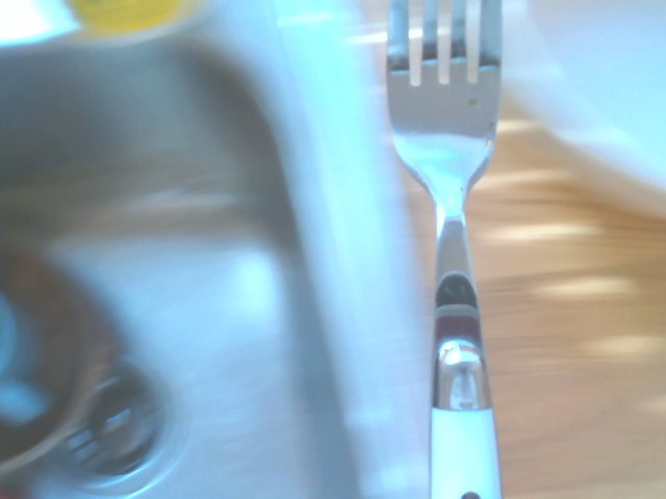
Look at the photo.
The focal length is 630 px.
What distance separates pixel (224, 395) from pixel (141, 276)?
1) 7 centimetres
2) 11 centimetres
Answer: 2
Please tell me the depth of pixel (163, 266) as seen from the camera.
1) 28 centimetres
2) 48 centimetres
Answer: 2
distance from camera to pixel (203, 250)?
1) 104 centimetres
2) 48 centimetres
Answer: 2
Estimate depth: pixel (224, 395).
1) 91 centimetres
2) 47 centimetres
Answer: 2
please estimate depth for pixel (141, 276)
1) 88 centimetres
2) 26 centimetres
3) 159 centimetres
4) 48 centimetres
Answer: 4
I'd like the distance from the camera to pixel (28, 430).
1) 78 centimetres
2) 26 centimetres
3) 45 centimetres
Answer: 3
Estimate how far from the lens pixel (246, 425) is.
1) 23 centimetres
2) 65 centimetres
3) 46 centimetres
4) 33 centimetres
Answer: 3
